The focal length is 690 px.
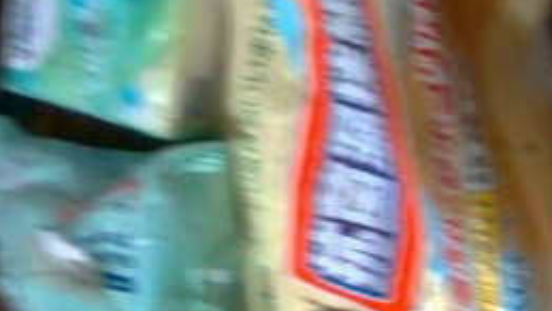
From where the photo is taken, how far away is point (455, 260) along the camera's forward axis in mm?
142

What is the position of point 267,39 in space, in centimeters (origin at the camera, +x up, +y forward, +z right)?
(3.1, 19.4, -0.1)

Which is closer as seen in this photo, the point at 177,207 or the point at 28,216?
the point at 177,207

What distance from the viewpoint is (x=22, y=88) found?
0.814ft

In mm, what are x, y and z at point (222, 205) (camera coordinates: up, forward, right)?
(-14, 201, -14)

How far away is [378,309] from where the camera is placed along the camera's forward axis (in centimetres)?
16.6

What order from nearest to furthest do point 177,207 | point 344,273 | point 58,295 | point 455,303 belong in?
point 455,303, point 344,273, point 177,207, point 58,295

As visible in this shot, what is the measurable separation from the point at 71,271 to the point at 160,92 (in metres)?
0.06

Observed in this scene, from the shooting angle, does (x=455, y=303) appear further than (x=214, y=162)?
No

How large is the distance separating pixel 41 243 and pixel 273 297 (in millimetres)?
84

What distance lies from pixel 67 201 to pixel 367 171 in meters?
0.11

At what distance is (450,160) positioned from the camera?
0.13 meters

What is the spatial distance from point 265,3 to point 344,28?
38 mm

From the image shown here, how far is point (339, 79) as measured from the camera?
0.17m

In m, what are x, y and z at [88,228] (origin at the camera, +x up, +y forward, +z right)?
(-0.022, 0.209, -0.052)

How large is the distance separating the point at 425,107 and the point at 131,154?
13.1 centimetres

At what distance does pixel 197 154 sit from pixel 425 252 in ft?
0.24

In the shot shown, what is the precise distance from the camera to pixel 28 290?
0.25 m

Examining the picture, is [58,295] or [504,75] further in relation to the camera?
[58,295]

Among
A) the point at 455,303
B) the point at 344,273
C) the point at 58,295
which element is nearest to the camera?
the point at 455,303

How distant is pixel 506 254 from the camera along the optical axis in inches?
5.21

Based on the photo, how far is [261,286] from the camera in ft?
0.66

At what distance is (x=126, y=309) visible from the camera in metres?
0.21
